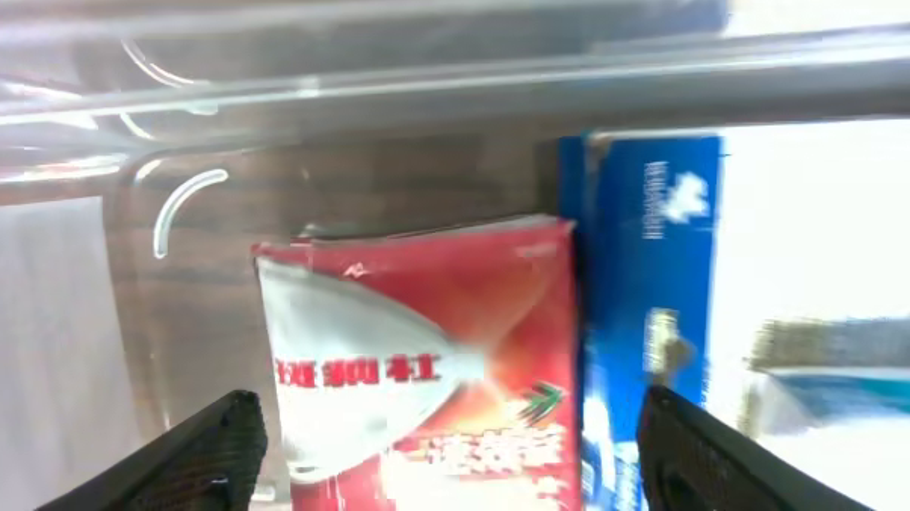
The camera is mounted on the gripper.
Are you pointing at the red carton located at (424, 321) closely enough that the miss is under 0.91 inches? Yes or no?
Yes
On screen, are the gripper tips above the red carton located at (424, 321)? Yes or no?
No
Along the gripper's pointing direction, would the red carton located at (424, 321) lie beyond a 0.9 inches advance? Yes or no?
No
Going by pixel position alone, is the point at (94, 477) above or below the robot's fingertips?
Below
